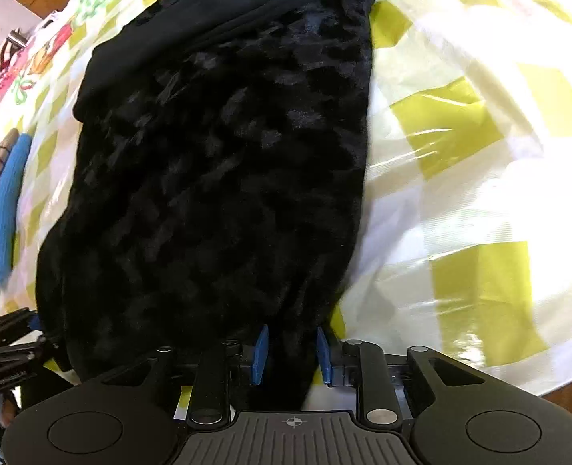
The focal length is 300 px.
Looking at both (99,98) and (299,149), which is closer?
(299,149)

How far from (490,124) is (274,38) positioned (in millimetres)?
168

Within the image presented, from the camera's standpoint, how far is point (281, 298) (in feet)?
0.500

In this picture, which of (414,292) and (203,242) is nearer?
(414,292)

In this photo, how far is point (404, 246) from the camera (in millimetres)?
127

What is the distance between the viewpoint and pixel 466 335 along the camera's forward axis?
10.7 cm

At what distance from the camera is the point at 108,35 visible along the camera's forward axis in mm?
355

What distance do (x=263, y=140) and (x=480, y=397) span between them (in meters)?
0.168

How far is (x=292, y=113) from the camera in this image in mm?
174

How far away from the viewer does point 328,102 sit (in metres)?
0.170

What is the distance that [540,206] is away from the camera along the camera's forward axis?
0.105 m

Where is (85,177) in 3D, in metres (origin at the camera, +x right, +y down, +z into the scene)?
(-0.200, -0.059, 0.246)

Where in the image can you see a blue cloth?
(9,205)

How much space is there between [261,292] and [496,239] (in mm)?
121

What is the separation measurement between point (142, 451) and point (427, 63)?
0.728 ft

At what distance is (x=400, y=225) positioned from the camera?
133 mm

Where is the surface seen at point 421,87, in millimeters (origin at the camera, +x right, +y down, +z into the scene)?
(82, -91, 155)

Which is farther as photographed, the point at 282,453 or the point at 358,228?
the point at 358,228
